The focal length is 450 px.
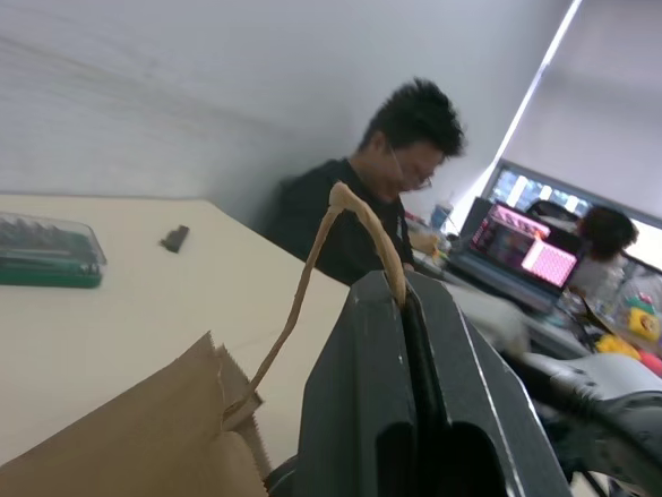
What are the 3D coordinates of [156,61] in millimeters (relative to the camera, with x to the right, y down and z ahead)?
(-296, -318, 761)

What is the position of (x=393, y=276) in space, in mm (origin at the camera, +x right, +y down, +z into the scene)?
(11, 5, 80)

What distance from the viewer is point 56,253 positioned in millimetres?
486

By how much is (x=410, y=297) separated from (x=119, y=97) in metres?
0.794

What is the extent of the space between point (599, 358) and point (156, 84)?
78.1cm

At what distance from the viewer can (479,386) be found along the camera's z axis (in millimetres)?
61

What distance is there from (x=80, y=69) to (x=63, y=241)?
306mm

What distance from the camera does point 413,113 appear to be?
99.7 centimetres

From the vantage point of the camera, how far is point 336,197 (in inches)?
4.15

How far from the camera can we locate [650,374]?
0.241 meters

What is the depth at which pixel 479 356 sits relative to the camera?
0.218 feet

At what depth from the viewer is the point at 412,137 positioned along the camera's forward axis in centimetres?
101.3

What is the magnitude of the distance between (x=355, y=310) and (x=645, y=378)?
0.784 feet

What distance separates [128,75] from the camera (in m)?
0.731

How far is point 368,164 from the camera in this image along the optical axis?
1.098 metres

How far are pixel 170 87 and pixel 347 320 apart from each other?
84.6cm

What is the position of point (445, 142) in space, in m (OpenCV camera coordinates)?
(0.260, -0.243, 1.016)
